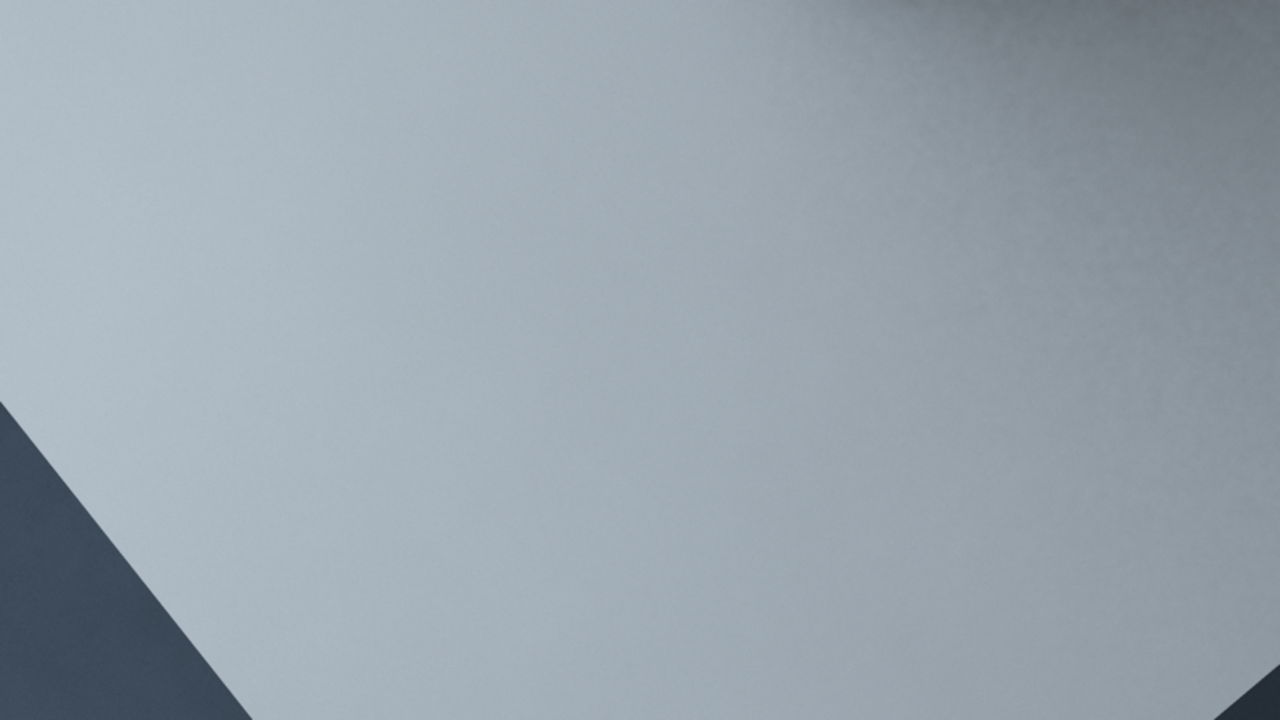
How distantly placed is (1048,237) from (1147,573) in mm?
53

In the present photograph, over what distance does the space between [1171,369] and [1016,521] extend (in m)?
0.03

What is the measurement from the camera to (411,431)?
0.41 meters

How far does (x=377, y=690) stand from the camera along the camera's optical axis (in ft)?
1.32

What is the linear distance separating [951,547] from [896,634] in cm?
1.6

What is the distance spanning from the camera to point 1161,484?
1.329 feet

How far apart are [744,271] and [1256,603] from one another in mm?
92

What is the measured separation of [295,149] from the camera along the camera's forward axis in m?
0.41

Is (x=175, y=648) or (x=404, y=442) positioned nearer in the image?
(x=404, y=442)

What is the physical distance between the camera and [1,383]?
16.04 inches

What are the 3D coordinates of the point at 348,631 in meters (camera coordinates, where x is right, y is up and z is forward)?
(-0.044, -0.041, 0.403)

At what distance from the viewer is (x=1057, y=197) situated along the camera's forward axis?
41.1cm

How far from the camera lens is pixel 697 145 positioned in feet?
1.35

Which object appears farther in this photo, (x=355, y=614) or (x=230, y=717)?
(x=230, y=717)

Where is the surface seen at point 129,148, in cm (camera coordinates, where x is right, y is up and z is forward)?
(-7.9, 3.3, 41.2)

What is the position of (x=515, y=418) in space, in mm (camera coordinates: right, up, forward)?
(-19, -9, 407)

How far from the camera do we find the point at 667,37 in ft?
1.36

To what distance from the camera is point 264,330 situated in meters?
0.41

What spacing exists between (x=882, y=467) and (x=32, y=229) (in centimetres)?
13.6

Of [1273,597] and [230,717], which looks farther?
[230,717]
